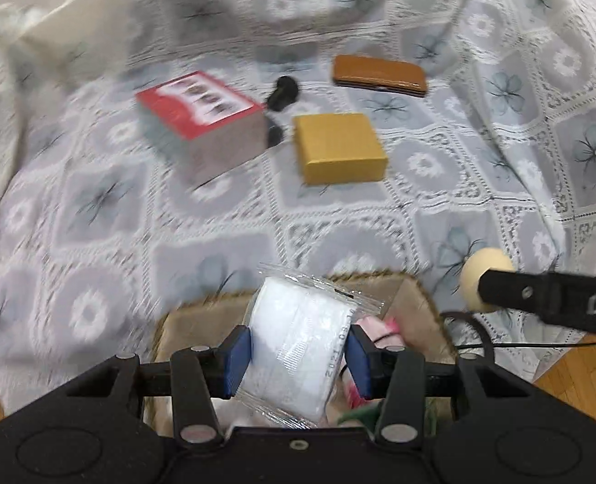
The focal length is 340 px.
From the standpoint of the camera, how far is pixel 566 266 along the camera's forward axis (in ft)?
1.089

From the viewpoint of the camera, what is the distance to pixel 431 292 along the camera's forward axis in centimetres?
31.3

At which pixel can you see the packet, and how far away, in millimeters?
(297, 349), 137 millimeters

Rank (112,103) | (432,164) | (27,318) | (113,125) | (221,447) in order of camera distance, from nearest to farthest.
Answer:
(221,447) → (27,318) → (432,164) → (113,125) → (112,103)

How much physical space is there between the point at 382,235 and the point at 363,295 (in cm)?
5.8

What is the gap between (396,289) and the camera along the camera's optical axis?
30.1cm

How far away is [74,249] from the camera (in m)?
0.289

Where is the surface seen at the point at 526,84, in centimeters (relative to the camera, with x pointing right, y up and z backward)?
(31.7, 22.3, -35.9)

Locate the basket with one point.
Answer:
[416, 292]

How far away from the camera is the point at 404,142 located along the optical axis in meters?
0.403

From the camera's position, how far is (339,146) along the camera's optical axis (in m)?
0.341

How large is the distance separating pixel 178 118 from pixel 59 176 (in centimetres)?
17.6

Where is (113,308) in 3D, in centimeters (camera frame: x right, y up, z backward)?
(-16.1, -5.7, -26.2)

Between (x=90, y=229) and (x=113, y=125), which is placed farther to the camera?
(x=113, y=125)

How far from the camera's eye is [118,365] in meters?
0.082

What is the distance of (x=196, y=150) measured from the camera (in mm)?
308

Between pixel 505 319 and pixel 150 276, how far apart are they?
418 mm

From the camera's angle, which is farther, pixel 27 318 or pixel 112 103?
pixel 112 103

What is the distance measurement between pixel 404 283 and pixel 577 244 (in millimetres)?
254
